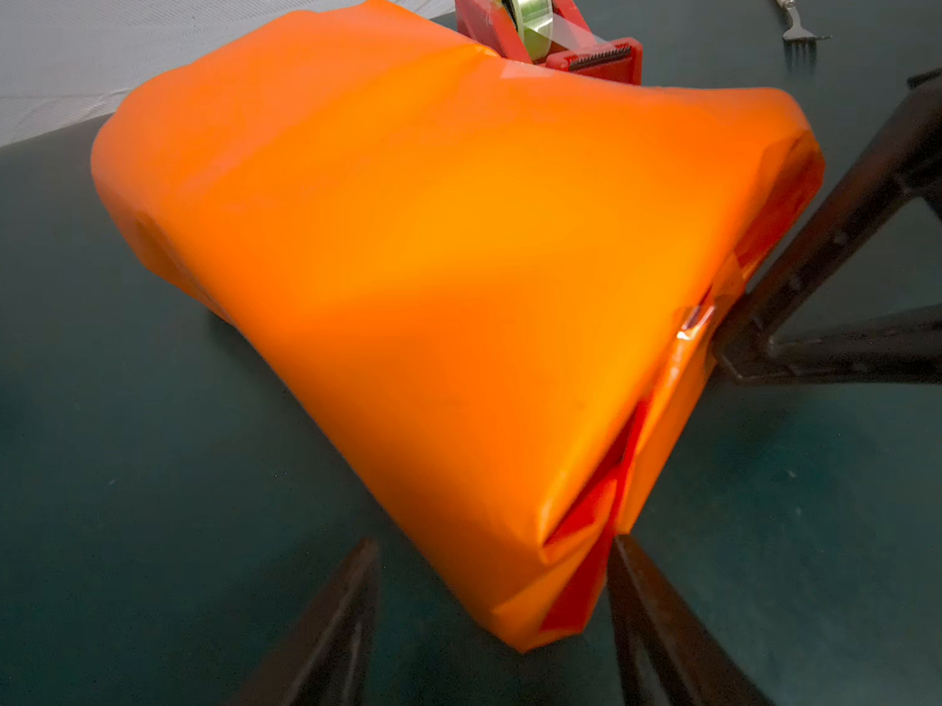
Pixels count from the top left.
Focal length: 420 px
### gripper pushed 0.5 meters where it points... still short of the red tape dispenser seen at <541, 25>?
no

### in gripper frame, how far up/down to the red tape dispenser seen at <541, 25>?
up: 0.123 meters

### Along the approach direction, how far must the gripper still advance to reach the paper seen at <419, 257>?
approximately 0.032 meters

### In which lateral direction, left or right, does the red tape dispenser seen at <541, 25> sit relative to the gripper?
right

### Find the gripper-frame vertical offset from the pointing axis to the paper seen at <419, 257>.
up: 0.058 meters

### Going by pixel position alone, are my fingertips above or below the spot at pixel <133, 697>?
above

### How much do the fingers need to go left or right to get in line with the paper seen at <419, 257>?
left: 0.016 meters

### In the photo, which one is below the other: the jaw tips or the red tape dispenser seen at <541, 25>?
the jaw tips

